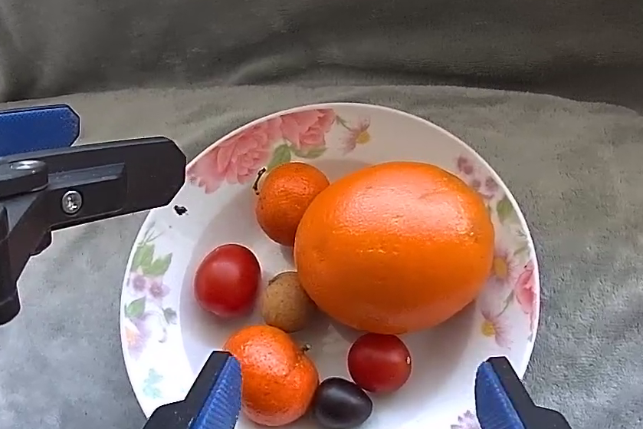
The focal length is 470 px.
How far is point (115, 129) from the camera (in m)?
0.281
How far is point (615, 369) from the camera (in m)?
0.180
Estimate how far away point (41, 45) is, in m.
0.288
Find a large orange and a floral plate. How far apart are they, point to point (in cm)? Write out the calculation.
Large orange: at (392, 252), depth: about 15.3 cm
Floral plate: at (421, 428), depth: about 16.8 cm
Gap in the image plane: about 6.8 cm
Depth gap = 16.8 - 15.3 = 1.5 cm
Distance = sqrt(gap in the image plane^2 + depth gap^2) = sqrt(6.8^2 + 1.5^2) = 7.0 cm
